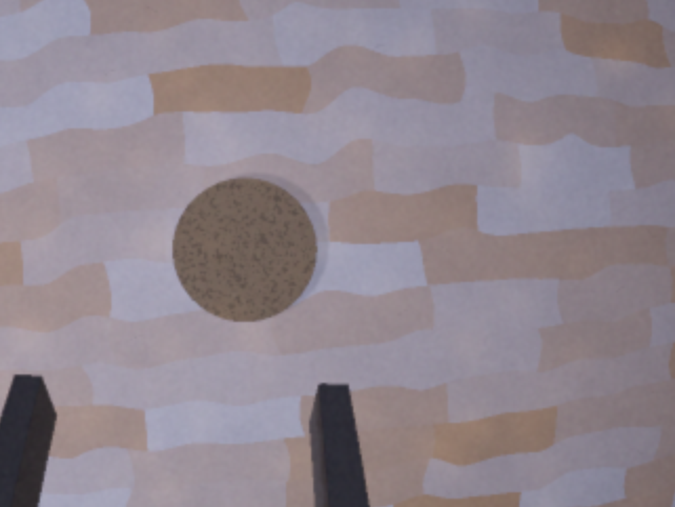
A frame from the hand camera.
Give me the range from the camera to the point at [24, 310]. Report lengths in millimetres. roughly 372 millimetres
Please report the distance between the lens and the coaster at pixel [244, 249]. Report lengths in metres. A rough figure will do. roughly 0.39 metres
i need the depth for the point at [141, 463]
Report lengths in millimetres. roughly 392 millimetres
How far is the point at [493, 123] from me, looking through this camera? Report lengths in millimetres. roughly 416 millimetres
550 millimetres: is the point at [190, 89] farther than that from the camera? nope
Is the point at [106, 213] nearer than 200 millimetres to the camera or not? nope
